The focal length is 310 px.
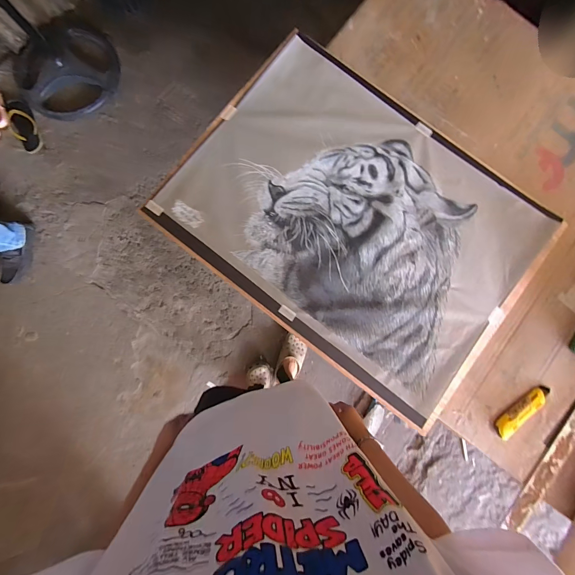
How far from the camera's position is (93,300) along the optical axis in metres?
1.40

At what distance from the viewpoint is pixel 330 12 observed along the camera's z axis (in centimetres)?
145.7

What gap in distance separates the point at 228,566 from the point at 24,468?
1.78m

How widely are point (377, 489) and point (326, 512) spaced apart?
56 millimetres

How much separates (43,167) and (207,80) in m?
0.86

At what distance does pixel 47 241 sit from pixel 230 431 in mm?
1427

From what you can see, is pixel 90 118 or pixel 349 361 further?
pixel 90 118

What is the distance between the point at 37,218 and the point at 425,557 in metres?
1.76

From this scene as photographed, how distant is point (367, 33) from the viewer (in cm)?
69.1

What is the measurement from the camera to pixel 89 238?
4.594 ft

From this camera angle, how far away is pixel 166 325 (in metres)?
1.40

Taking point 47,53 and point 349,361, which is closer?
point 349,361

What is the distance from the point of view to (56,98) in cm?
139.0

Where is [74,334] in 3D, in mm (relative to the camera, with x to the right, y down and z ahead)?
(-947, 201, 1396)

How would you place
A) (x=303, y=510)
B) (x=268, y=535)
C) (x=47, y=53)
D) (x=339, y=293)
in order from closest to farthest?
(x=268, y=535)
(x=303, y=510)
(x=339, y=293)
(x=47, y=53)

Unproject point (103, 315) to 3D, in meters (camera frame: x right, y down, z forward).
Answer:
(-0.823, 0.116, 1.393)

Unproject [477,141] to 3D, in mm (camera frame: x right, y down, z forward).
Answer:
(438, -342, 692)

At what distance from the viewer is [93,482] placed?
141.6 cm

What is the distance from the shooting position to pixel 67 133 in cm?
139.0

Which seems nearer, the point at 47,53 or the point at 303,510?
the point at 303,510

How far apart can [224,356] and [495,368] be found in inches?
40.61

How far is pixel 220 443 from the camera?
47.9 centimetres

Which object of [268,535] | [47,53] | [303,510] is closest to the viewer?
[268,535]
